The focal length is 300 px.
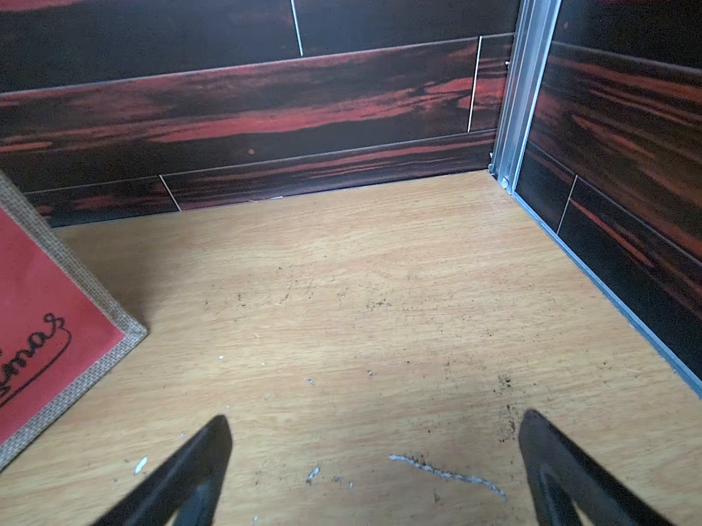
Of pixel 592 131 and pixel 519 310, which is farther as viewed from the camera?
pixel 592 131

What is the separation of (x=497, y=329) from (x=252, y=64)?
1.244 feet

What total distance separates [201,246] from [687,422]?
1.429 feet

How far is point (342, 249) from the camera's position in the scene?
1.064ft

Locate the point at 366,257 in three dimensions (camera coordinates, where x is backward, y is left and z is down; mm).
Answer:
(-310, -17, -6)

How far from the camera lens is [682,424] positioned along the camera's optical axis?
0.17 metres

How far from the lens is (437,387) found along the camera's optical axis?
0.20 m

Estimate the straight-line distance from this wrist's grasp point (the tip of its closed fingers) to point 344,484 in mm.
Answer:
98

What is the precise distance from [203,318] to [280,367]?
3.78 inches

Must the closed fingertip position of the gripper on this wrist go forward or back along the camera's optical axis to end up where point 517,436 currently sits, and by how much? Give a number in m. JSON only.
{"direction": "forward", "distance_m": 0.076}

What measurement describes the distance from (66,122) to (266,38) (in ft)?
0.91

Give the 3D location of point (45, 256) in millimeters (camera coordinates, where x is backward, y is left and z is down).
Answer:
(-210, 206, -4)

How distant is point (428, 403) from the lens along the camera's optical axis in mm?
193

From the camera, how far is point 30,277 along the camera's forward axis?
0.20 metres

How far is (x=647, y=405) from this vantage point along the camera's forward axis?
17.6 cm

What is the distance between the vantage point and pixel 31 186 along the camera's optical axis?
1.436 feet

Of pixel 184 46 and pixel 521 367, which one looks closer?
pixel 521 367

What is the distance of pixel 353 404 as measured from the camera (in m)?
0.20

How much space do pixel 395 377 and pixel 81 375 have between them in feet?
0.78

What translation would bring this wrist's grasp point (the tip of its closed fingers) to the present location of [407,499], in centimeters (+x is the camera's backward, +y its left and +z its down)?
(-6.3, -2.6, 6.9)

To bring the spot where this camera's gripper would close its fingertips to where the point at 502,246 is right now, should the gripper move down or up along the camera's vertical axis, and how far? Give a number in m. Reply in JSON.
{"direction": "up", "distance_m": 0.066}

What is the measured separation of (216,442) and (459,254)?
264mm

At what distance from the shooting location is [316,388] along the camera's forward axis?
0.689ft

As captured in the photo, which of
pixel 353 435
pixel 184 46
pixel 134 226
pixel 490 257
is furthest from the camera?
pixel 134 226

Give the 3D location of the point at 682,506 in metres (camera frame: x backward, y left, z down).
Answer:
(-0.140, -0.167, 0.114)

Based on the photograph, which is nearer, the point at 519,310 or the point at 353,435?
the point at 353,435

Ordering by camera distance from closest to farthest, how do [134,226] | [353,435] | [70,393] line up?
[353,435], [70,393], [134,226]
